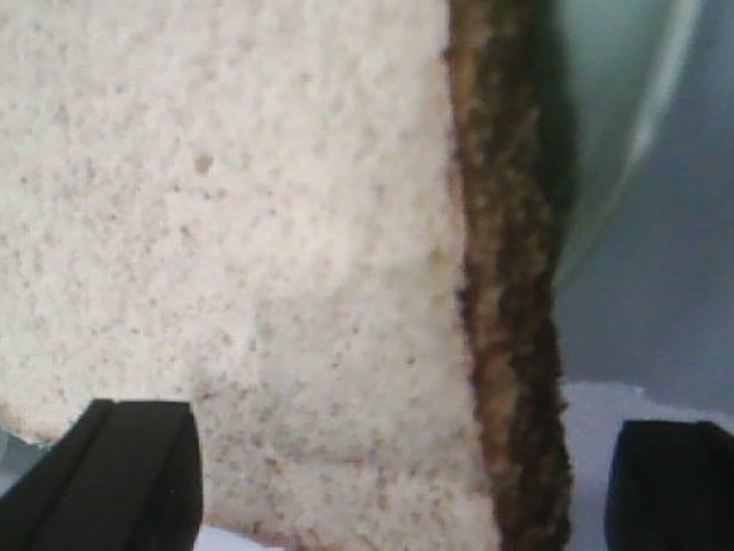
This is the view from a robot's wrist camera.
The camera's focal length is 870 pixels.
closer to camera (the point at 272,351 vs the point at 724,16): point at 724,16
sensor-to-point at 596,212 distance (m): 0.121
line length the point at 272,351 to the point at 596,212 (m): 0.050
the point at 22,525 / the point at 473,491 distance (m): 0.050
